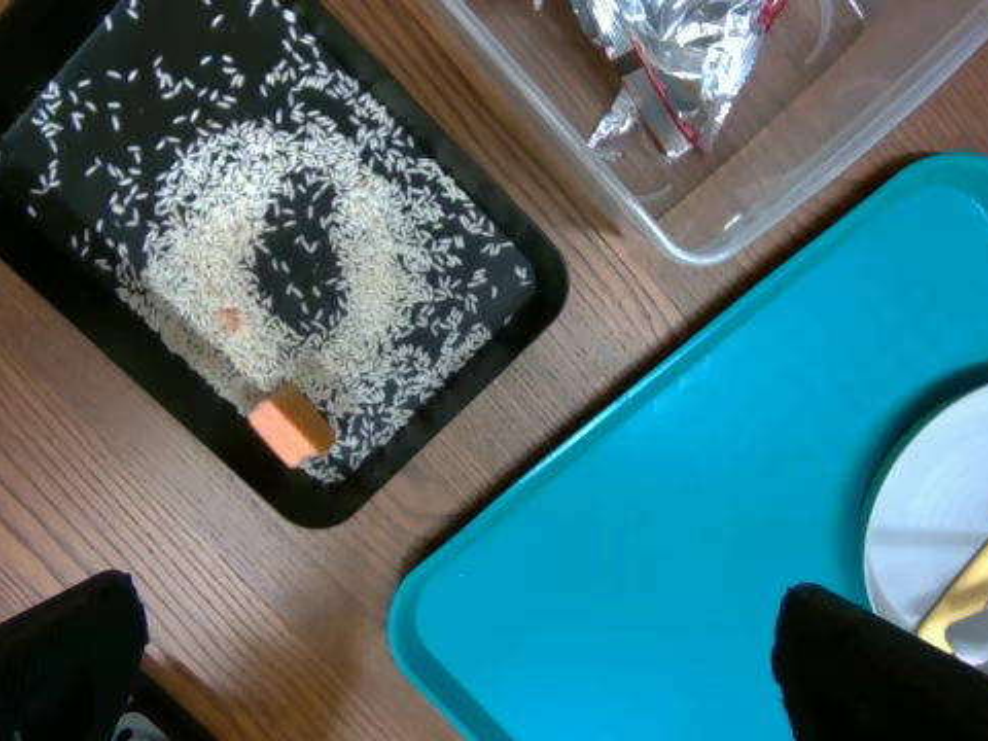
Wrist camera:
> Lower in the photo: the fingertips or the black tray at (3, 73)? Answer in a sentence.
The fingertips are lower in the photo.
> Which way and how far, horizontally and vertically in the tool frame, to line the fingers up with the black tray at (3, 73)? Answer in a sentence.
The in-plane displacement from the gripper axis to the black tray at (3, 73) amounts to 21.4 cm to the left and 6.2 cm up.
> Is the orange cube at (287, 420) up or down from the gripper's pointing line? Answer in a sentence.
In the tool frame, the vertical direction toward the orange cube at (287, 420) is down.
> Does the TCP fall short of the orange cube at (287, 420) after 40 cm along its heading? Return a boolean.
False
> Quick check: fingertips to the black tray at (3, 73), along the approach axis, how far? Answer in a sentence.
Depth-wise, along the approach, the black tray at (3, 73) lies in front of the fingers by 26.7 cm.
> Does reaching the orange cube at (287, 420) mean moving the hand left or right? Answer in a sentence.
To reach the orange cube at (287, 420), the hand has to go left.
